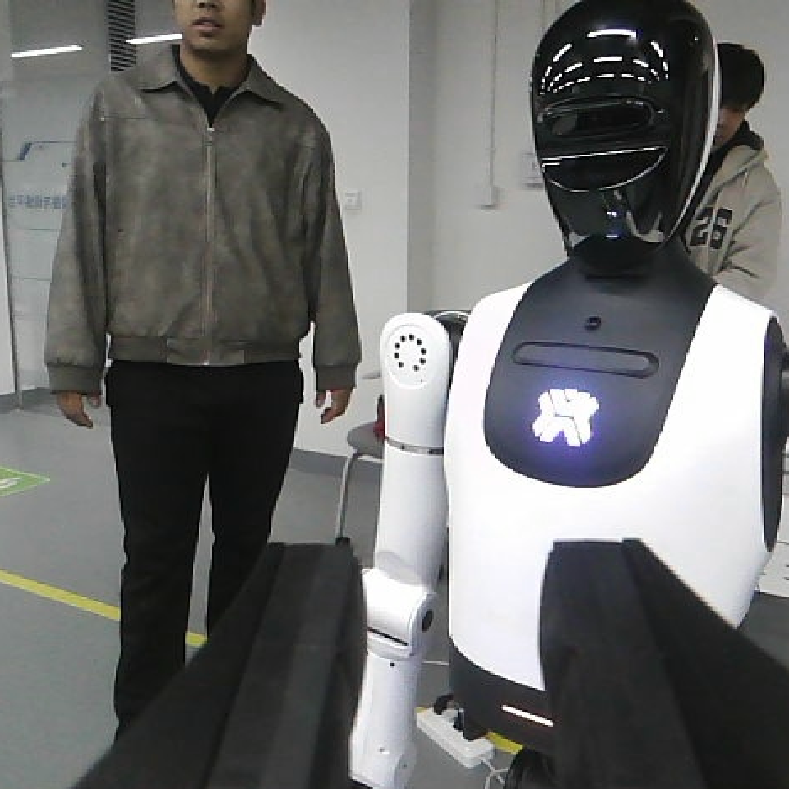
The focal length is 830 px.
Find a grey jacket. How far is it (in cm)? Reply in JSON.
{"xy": [204, 253], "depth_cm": 170.2}
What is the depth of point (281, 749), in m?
0.08
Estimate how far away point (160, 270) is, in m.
1.69
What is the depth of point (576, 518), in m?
0.69
